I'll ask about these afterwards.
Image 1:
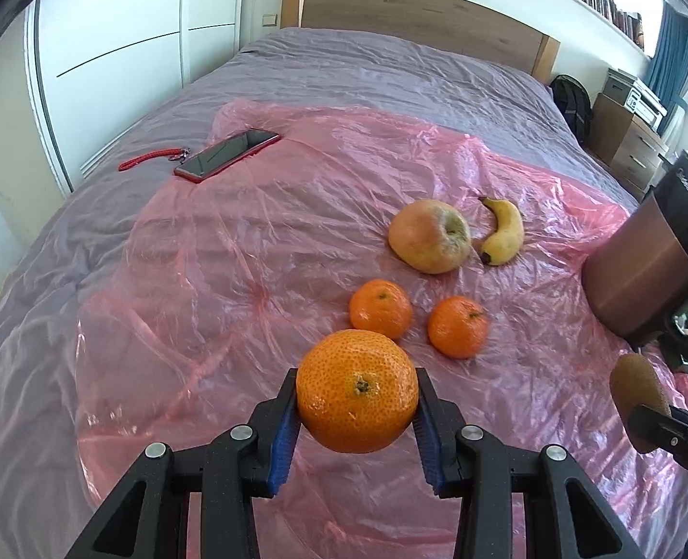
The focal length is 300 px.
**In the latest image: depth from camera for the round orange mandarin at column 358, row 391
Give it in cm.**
8.3 cm

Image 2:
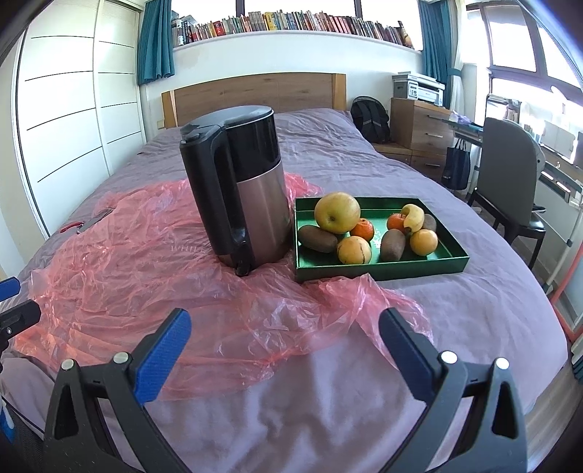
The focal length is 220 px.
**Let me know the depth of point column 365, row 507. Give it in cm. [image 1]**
12.8 cm

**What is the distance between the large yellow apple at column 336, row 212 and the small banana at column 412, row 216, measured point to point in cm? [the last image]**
14.3 cm

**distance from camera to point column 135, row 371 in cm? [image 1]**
15.9 cm

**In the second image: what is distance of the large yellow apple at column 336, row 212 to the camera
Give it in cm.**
33.7 cm

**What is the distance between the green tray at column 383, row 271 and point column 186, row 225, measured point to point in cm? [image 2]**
39.0 cm

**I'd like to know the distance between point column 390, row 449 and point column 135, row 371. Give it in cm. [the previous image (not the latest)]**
17.7 cm

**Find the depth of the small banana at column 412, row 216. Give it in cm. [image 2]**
34.4 cm

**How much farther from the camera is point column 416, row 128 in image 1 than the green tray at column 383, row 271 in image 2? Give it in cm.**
9.5 cm

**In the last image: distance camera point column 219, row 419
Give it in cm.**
16.3 cm

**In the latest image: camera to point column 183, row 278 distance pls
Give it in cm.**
31.8 cm

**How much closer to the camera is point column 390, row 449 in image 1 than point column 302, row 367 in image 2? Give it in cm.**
4.9 cm

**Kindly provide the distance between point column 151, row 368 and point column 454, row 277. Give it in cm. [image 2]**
38.5 cm

